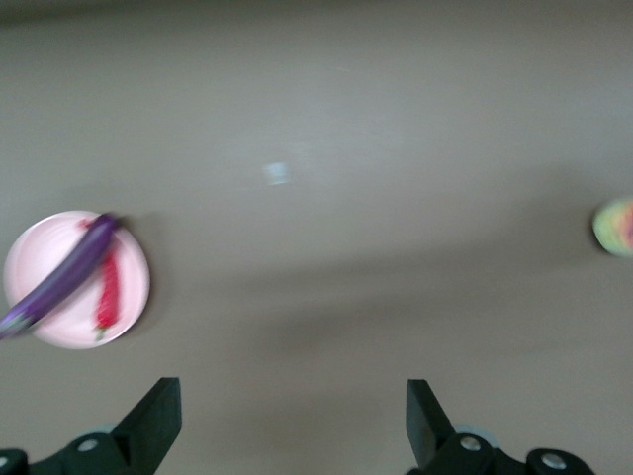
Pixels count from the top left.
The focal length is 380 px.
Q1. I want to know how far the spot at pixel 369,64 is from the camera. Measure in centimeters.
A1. 53.8cm or so.

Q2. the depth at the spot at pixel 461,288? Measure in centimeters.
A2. 57.5cm.

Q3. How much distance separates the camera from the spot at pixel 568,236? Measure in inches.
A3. Roughly 22.2in.

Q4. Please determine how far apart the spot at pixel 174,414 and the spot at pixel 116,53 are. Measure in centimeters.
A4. About 56.6cm, straight-line.

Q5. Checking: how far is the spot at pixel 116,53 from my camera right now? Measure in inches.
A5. I'd estimate 21.2in.

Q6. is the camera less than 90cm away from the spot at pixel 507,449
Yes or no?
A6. Yes

